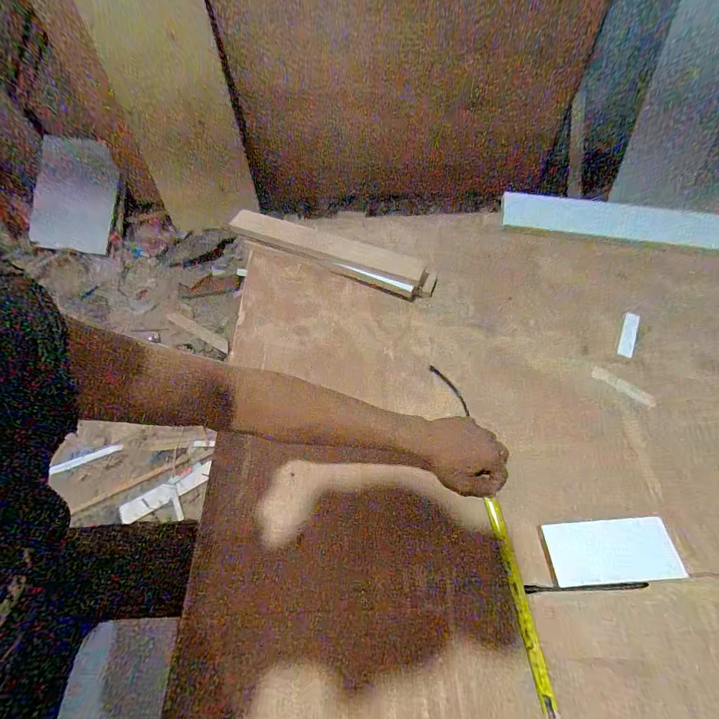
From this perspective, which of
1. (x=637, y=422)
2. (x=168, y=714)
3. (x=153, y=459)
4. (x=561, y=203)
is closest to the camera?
(x=168, y=714)

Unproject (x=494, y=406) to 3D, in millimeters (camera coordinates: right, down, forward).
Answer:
(215, 75, 547)

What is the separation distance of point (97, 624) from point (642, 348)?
0.891m

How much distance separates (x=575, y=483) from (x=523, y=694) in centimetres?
25.8

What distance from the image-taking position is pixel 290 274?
2.351 feet

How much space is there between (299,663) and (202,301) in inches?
64.34

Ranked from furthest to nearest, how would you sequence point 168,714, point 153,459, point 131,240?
point 131,240 > point 153,459 > point 168,714

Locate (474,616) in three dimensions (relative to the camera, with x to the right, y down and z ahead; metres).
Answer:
(0.139, 0.311, 0.417)

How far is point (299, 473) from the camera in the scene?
51.3cm

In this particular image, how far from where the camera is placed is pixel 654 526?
0.441 meters

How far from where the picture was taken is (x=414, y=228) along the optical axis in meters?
0.739

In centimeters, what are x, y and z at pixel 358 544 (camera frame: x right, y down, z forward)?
(-0.1, 25.5, 47.4)

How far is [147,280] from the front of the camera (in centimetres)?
176.5

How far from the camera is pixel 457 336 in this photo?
0.622 m

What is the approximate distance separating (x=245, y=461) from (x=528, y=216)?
79.7cm

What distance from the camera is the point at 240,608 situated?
1.462 feet

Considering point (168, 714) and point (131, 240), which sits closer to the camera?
point (168, 714)

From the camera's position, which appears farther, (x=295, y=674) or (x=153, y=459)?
(x=153, y=459)

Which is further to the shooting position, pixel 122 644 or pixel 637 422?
pixel 637 422

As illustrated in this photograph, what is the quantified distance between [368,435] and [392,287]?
33.5 centimetres

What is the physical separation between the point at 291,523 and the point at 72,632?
0.917ft

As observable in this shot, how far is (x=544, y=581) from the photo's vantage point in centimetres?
42.9

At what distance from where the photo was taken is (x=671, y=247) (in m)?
0.697
